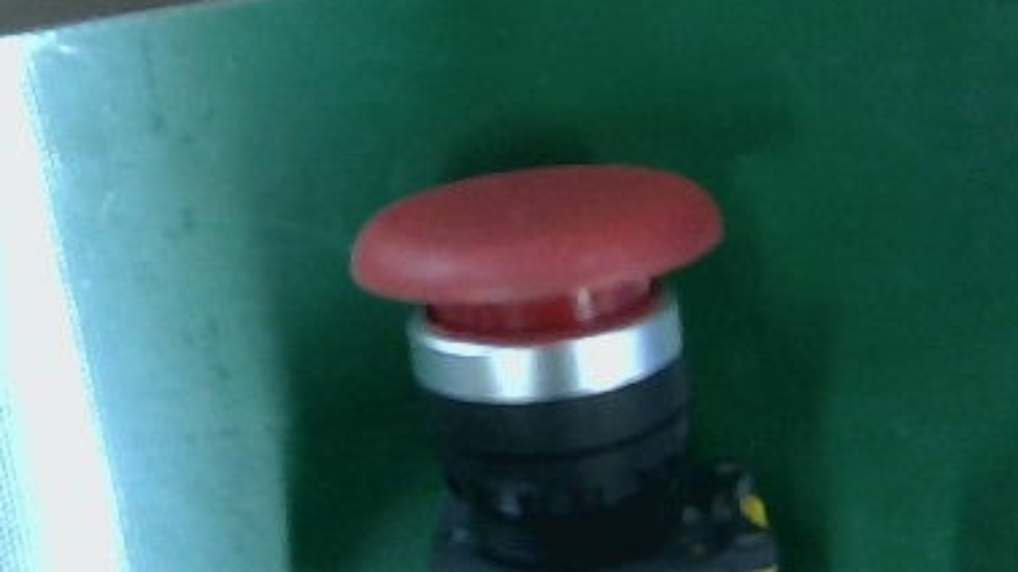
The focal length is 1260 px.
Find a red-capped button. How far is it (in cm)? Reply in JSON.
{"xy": [519, 252], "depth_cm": 13.2}
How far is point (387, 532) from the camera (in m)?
0.162
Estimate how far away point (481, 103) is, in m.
0.155
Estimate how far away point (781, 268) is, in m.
0.155
